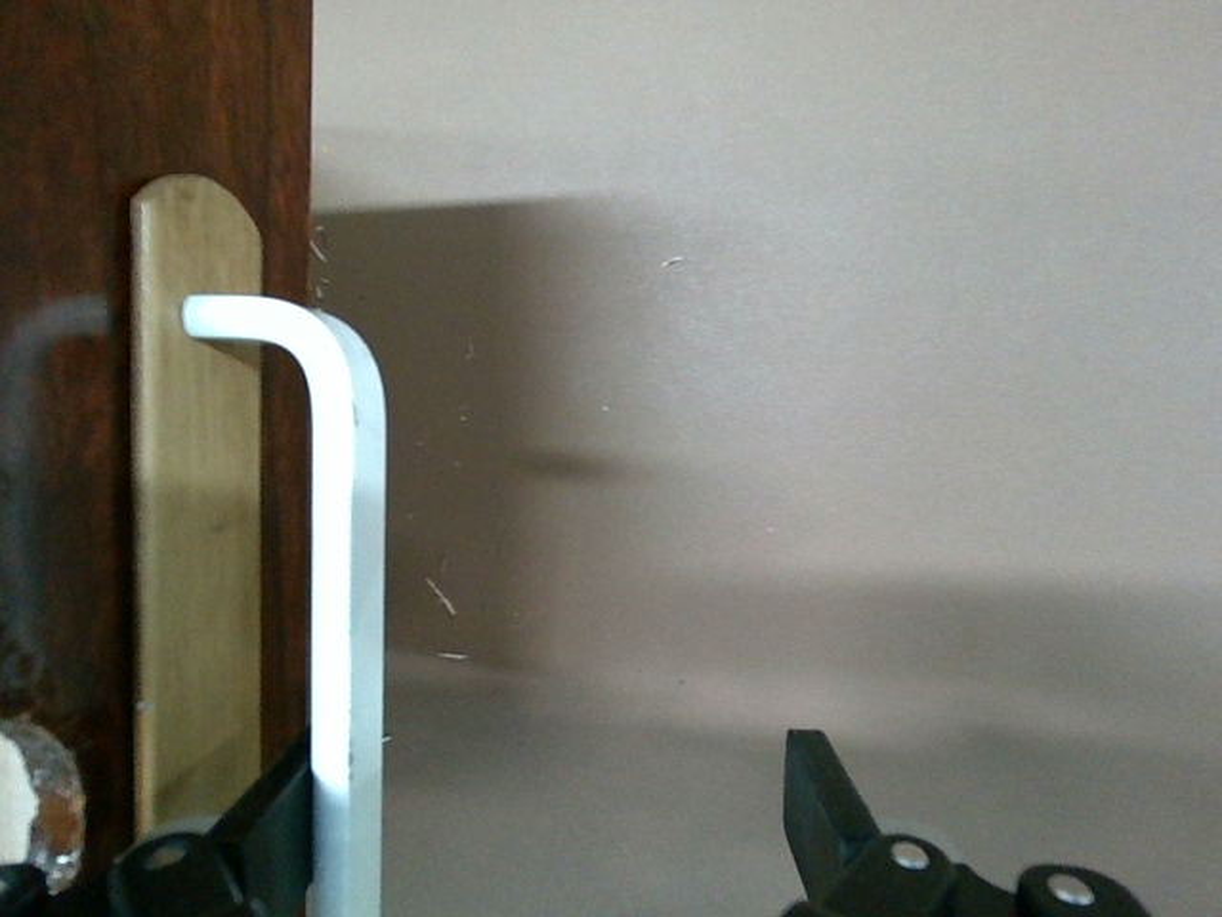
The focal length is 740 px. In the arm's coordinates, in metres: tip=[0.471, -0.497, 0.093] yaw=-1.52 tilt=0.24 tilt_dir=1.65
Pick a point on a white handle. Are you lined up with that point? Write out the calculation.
White handle: pixel (344, 591)
Spot straight below the gripper: (656, 613)
Error right in the picture ≈ -0.023 m
Error up in the picture ≈ 0.046 m
Picture right, in the arm's axes = (cos(yaw), sin(yaw)) = (cos(-1.52), sin(-1.52)) = (0.051, -0.999)
Picture up, in the arm's axes = (-sin(yaw), cos(yaw)) = (0.999, 0.051)
Move = error right × picture right + error up × picture up = -0.023 × (0.051, -0.999) + 0.046 × (0.999, 0.051) = (0.045, 0.025) m
Goal = tip + move = (0.471, -0.497) + (0.045, 0.025) = (0.516, -0.472) m
Distance to move = √(0.045² + 0.025²) = 0.051 m
Lined up (within 0.02 m)? 0.051 ≥ 0.02, so no
